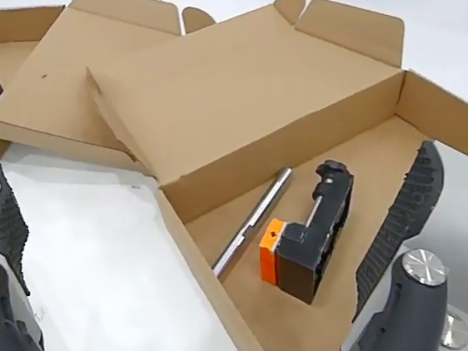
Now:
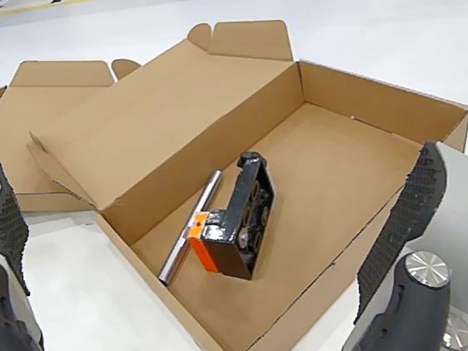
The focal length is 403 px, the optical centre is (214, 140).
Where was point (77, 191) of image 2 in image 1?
[134, 151]
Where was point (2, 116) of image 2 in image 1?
[57, 40]
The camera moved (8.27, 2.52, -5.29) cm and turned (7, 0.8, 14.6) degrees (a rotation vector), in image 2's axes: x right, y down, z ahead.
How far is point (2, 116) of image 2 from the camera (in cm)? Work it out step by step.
In image 1: (57, 40)
Lens distortion: small
Corrected for the turn = (57, 40) rotated by (-7, -0.8, -14.6) degrees = (39, 133)
Parallax in x = 39 - 2 = 37 px
Pixels from centre = 39 - 214 = -175 px
Depth = (focal length * move right - pixels from centre * move ahead) / parallax = (403 * 8.27 - (-175) * (-5.29)) / 37 = (3332.81 - 925.75) / 37 = 2407.06 / 37 = 65.1 cm
